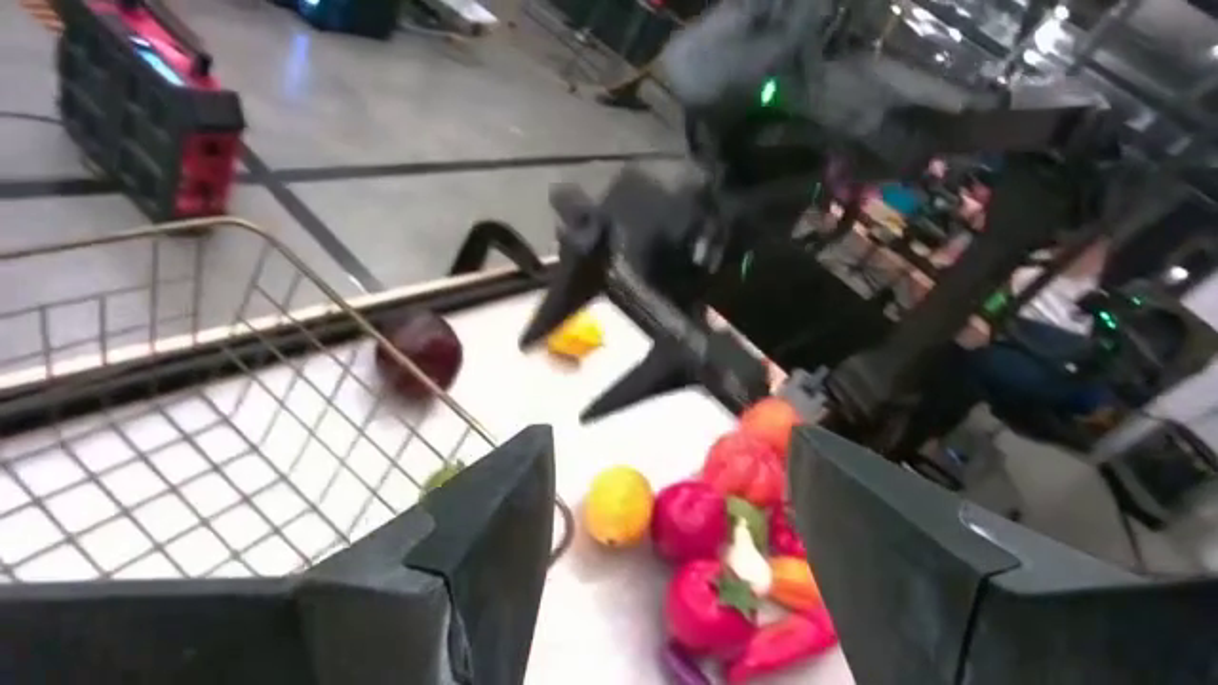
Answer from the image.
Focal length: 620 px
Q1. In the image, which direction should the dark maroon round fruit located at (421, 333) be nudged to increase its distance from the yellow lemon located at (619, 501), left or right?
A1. left

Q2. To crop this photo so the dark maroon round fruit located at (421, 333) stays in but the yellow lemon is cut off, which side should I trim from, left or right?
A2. right

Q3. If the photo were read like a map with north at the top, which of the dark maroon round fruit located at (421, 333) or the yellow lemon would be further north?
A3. the dark maroon round fruit

